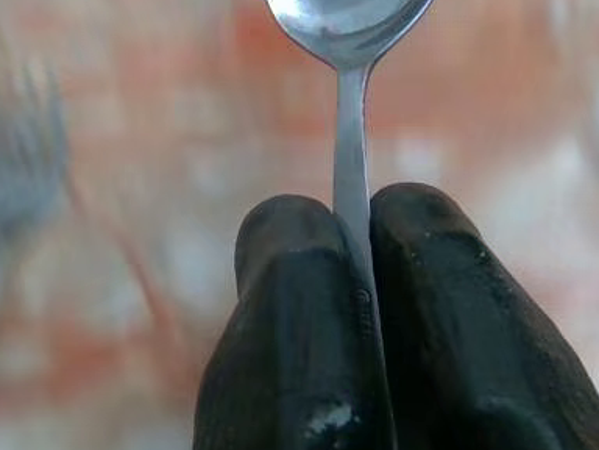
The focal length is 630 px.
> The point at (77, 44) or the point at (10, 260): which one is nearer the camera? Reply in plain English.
The point at (10, 260) is closest.
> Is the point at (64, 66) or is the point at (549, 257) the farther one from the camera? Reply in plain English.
The farther one is the point at (64, 66).
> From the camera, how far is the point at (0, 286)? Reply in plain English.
It's 16.8 cm away.
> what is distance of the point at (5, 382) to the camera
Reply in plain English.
Approximately 14.9 cm.
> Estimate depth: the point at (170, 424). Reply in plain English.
It's 14.0 cm away.
